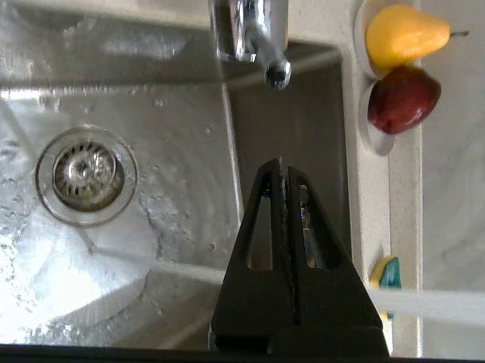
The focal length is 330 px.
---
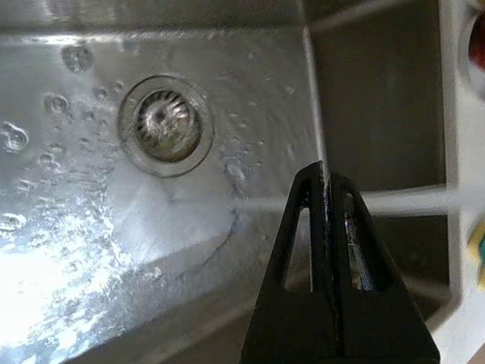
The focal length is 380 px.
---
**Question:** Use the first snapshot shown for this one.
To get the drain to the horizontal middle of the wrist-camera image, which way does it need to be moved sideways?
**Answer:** right

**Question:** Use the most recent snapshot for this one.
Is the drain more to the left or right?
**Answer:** left

